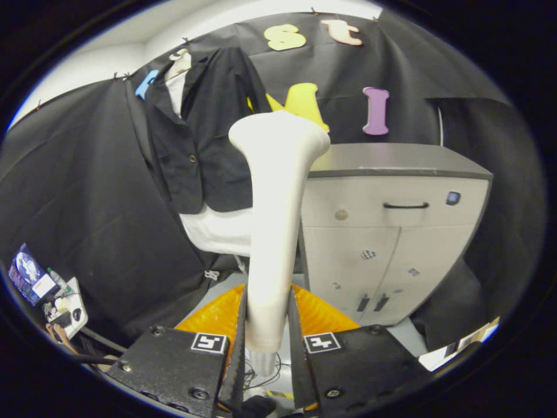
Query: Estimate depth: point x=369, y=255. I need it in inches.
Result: ~17.5 inches.
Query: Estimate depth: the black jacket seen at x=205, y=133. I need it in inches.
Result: ~17.7 inches.
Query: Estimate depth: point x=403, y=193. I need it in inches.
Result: ~13.1 inches.
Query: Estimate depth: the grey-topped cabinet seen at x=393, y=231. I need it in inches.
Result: ~15.3 inches.
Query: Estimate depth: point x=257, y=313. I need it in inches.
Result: ~4.3 inches.
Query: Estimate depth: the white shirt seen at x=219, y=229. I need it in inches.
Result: ~21.8 inches.
